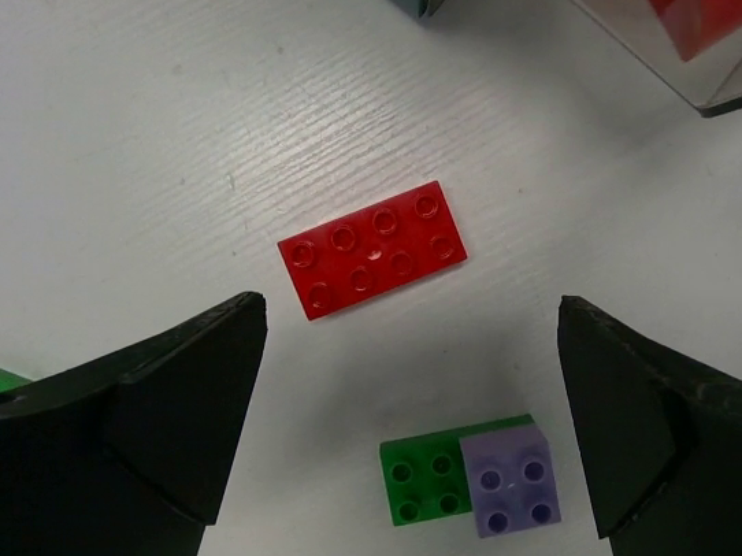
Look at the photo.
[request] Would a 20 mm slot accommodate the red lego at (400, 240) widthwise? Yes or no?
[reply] No
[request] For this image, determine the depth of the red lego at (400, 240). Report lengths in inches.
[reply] Around 7.8 in.
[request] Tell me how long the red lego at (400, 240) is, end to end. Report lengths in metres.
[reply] About 0.063 m, I think.
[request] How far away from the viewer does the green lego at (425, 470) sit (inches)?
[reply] I'd estimate 8.3 in.
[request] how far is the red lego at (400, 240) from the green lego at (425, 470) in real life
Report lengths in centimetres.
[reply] I get 9.2 cm.
